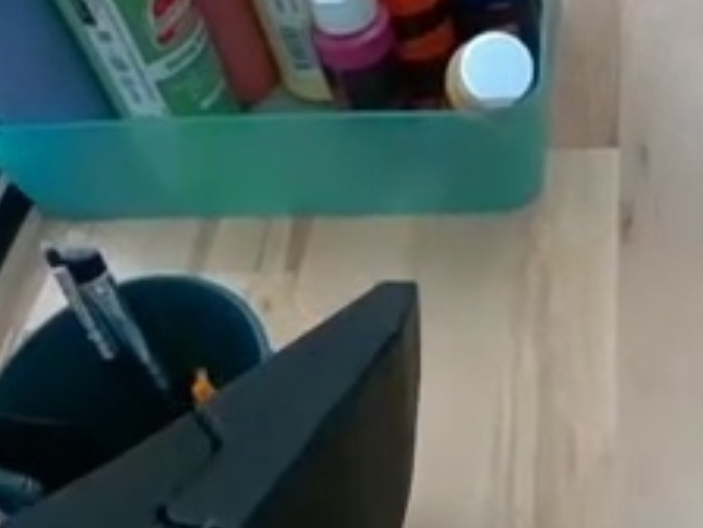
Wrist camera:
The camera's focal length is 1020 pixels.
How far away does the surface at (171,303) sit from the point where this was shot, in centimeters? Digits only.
32
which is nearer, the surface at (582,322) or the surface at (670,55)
surface at (582,322)
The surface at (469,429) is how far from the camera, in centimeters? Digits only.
38
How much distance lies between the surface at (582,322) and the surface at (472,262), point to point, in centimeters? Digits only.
6
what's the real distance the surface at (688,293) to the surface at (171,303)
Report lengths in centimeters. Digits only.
20
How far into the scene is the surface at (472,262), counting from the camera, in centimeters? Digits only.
42
